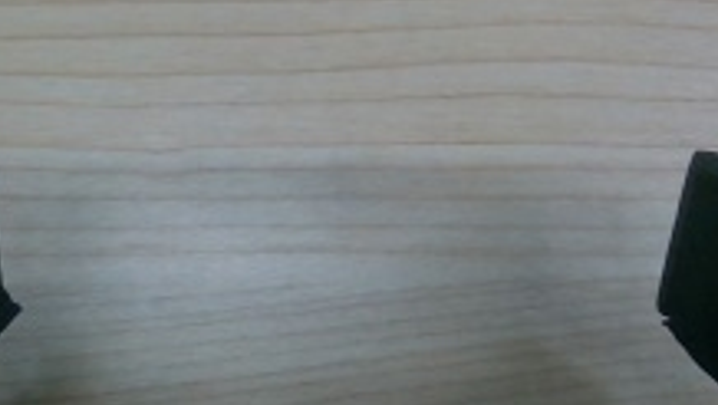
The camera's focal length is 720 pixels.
depth of the point at (44, 271)
11.0 cm
What's the z-distance of the point at (324, 324) from the camera?
11.2 cm
So how far away from us is the point at (624, 340) in this picture?
11.6 cm
Report the depth value at the point at (301, 192).
12.2 cm
For this image, determine the depth of the point at (433, 357).
11.1 cm
So how far is the point at (433, 357) from the point at (301, 192)?
3.4 cm
